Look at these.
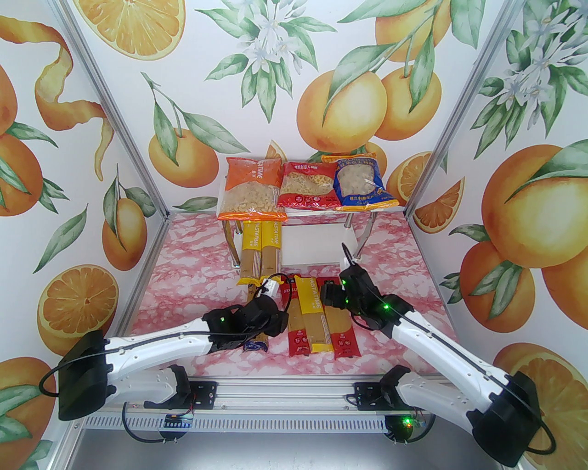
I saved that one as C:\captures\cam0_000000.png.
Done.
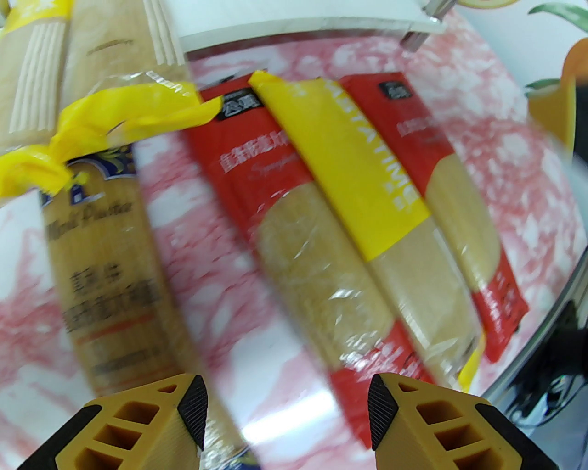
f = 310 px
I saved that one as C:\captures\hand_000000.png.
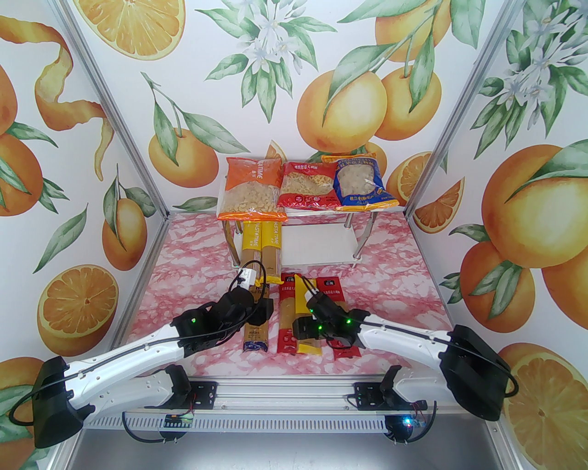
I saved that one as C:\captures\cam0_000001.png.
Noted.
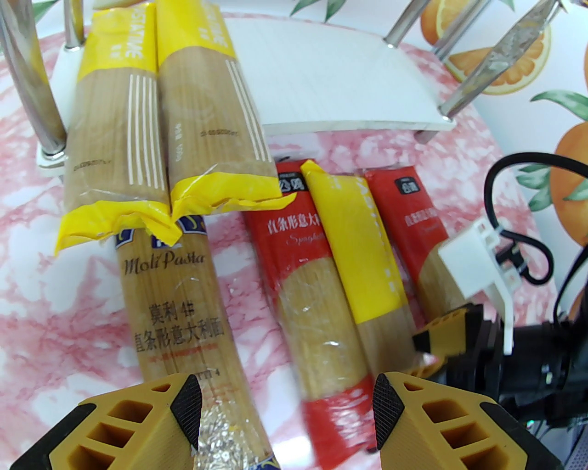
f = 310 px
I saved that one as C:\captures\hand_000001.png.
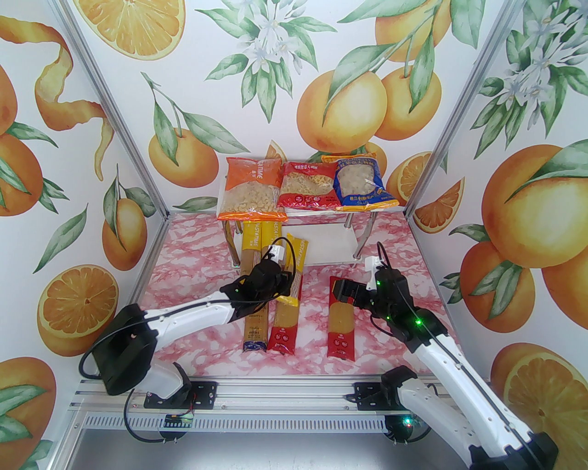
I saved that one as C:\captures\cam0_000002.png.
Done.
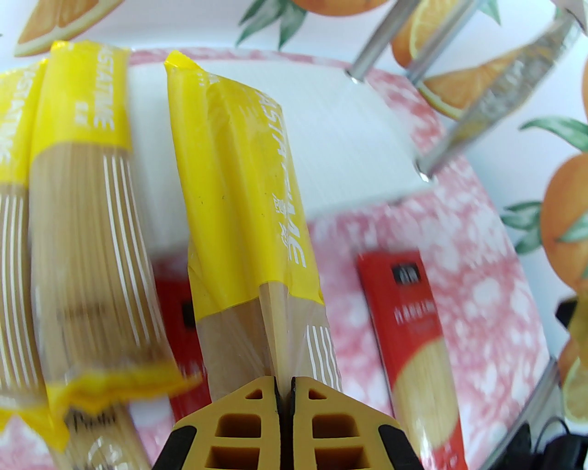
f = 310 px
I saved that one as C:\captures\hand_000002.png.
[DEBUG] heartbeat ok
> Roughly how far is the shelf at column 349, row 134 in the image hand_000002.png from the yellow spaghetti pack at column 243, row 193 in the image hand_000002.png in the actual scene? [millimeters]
223 millimeters
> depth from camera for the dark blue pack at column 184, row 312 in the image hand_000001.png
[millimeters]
212 millimeters
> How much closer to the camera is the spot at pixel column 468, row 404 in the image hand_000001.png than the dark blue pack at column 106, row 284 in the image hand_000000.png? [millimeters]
92 millimeters
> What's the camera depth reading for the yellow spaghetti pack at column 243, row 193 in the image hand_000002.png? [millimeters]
106 millimeters
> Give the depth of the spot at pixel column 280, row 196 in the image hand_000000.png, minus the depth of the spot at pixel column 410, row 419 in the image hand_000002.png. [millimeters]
-31 millimeters
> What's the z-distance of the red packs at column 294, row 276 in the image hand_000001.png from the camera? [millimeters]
248 millimeters
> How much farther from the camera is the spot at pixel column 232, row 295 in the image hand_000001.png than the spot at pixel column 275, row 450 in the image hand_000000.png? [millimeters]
81 millimeters
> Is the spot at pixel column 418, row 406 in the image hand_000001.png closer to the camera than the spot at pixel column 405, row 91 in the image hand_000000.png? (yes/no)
yes
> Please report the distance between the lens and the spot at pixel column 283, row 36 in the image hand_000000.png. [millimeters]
269 millimeters
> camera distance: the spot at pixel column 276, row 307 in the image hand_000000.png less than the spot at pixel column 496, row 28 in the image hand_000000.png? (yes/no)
yes
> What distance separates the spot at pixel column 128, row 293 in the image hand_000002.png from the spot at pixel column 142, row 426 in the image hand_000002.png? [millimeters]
124 millimeters
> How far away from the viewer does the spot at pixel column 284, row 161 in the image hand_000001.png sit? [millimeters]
327 millimeters
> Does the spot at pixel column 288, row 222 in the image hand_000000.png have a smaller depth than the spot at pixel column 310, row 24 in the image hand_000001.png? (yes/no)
yes
